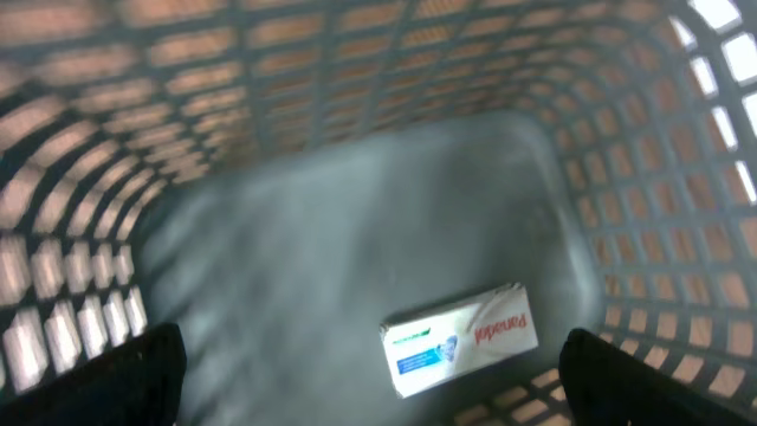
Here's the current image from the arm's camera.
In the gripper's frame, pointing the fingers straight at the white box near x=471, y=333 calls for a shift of 7.3 cm right and 15.0 cm down.
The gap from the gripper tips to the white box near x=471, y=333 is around 23.4 cm.
